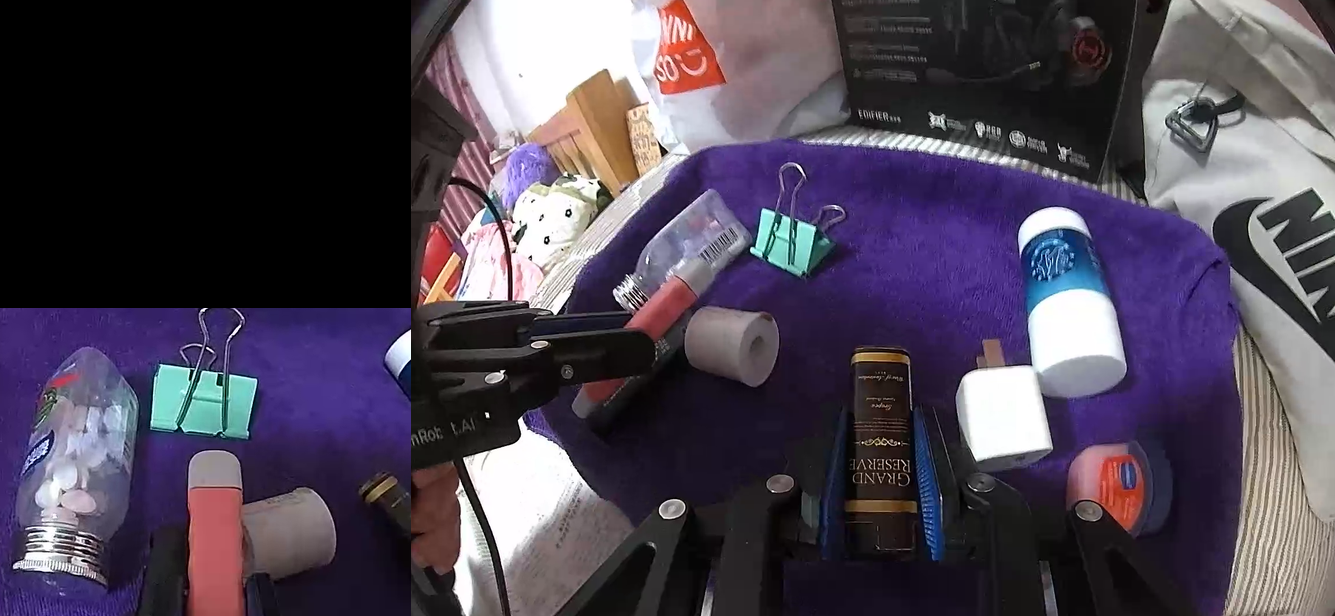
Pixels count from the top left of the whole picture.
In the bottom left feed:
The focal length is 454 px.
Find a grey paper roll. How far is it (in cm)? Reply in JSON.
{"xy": [290, 531], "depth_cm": 14.6}
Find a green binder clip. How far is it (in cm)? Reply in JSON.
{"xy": [205, 402], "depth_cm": 18.3}
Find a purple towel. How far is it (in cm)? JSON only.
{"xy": [331, 328], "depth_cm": 23.1}
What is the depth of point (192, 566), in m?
0.12
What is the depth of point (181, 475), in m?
0.18
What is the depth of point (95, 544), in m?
0.13
